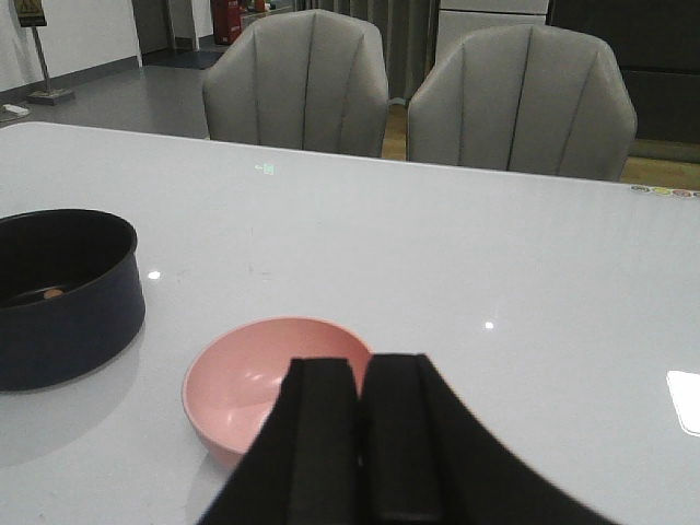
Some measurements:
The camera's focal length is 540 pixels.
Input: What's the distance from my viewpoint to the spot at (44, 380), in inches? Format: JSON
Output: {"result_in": 17.0}
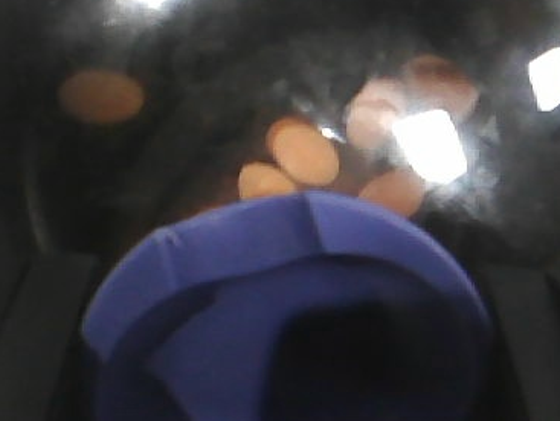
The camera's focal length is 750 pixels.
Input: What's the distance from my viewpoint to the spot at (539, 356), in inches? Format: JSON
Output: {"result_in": 3.6}
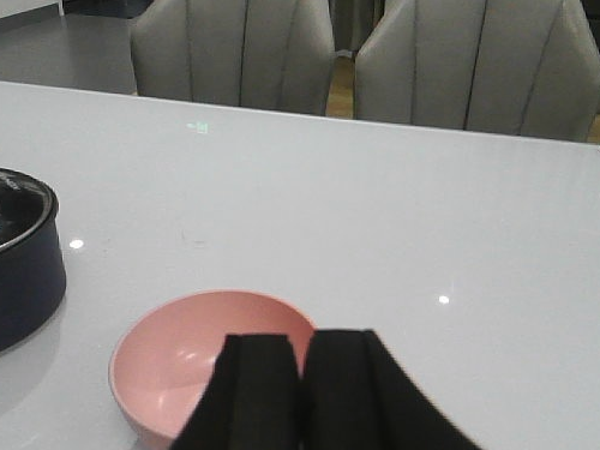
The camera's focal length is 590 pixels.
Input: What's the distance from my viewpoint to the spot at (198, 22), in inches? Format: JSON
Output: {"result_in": 54.2}
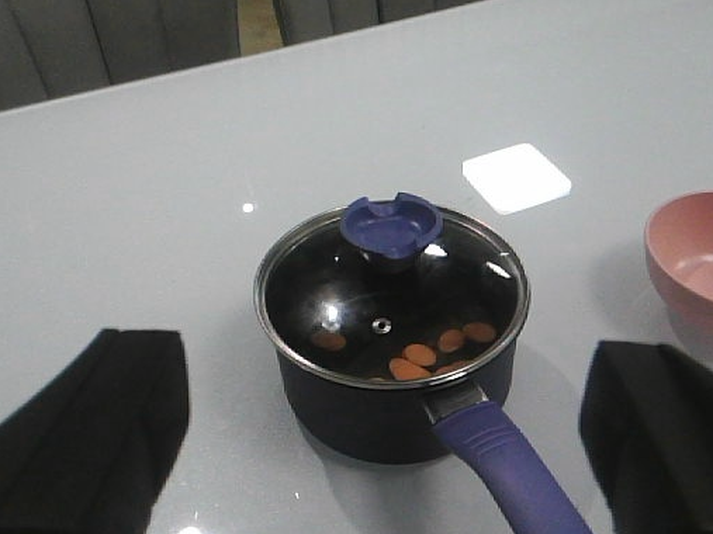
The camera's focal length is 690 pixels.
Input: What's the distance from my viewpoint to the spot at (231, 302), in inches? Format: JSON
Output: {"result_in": 21.7}
